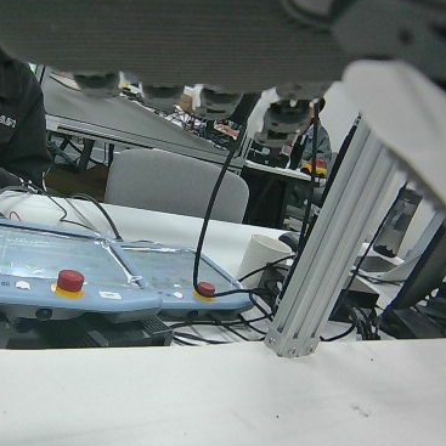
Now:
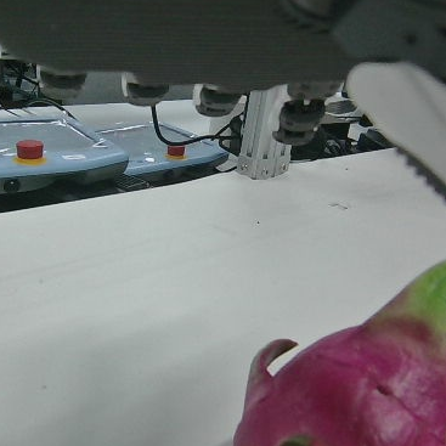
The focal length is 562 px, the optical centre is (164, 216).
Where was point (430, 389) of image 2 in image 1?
out of view
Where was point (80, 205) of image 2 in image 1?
[107, 356]
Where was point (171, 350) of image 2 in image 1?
out of view
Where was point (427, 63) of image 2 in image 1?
on the gripper
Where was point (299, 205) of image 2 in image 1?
[321, 401]
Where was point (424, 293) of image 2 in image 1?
out of view
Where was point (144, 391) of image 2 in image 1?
out of view
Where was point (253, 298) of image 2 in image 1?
out of view
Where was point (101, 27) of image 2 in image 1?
on the gripper
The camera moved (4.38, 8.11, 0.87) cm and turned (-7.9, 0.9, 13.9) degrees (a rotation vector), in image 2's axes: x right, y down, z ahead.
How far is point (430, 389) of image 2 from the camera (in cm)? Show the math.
Same point in image 1: out of view, so can't triangulate
Depth: about 18.7 cm
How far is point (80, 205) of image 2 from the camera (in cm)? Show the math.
Same point in image 1: (107, 356)
Lens distortion: small
With the camera's turn undone = (107, 356) rotated by (7.9, -0.9, -13.9) degrees = (125, 287)
Disparity in y = 287 - 205 = 82 px
Pixels from centre = 287 - 216 = 71 px
Depth = (focal length * move down - pixels from centre * move ahead) / disparity = (562 * 8.11 - 71 * 0.87) / 82 = (4557.82 - 61.77) / 82 = 4496.05 / 82 = 54.8 cm
